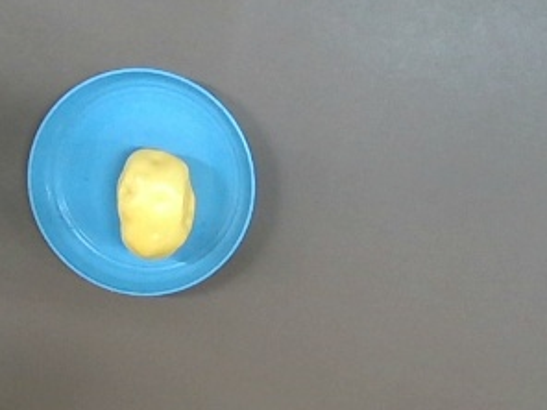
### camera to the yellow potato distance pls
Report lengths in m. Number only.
0.582

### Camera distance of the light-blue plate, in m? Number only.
0.622

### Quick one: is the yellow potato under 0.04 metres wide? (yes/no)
no

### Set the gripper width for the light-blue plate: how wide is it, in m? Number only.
0.197

